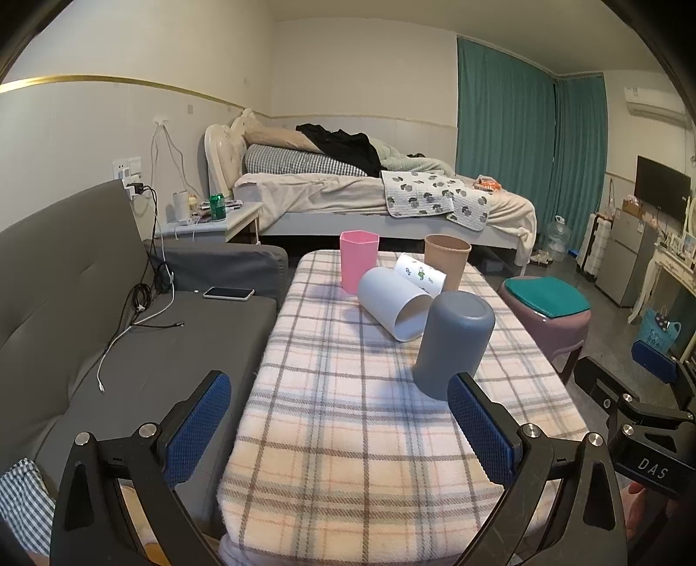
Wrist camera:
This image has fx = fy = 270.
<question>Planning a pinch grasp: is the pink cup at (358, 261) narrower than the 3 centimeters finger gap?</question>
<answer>No.</answer>
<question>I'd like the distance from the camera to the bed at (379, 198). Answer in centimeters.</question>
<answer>Roughly 143.5 centimeters.</answer>
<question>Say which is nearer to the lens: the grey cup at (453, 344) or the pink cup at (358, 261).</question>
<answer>The grey cup.</answer>
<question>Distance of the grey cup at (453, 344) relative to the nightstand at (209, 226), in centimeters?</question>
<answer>Roughly 102.5 centimeters.</answer>
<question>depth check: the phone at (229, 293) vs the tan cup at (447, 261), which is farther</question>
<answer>The phone.</answer>
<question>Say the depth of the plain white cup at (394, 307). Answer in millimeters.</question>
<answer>Roughly 318 millimeters.</answer>
